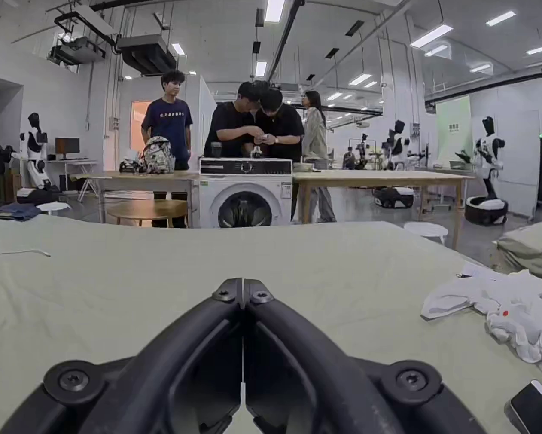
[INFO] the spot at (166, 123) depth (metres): 2.1
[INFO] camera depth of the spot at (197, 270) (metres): 0.6
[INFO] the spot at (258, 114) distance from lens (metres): 2.0
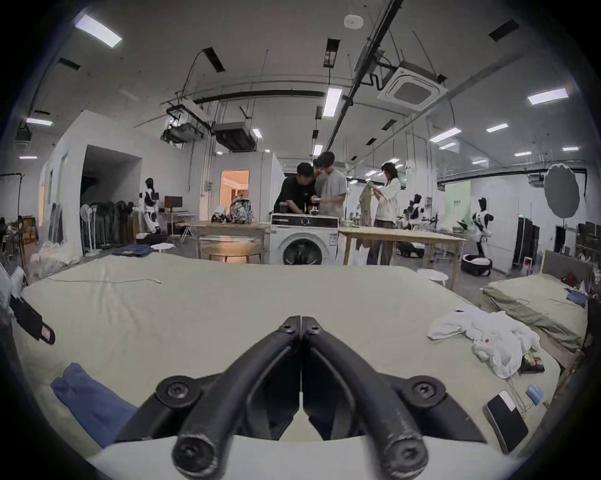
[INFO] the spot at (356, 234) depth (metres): 1.5
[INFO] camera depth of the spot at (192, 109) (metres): 3.0
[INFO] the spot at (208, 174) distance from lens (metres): 5.7
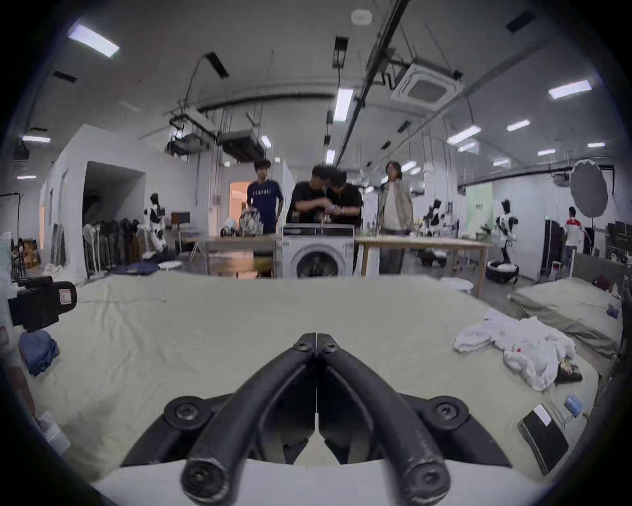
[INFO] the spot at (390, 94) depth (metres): 4.1
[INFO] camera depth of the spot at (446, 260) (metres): 3.6
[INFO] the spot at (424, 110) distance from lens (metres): 4.6
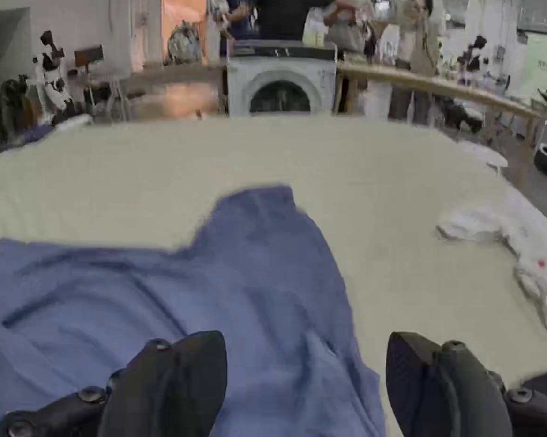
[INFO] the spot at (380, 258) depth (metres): 0.3
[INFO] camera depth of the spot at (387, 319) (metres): 0.3
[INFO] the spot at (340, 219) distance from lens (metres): 0.4
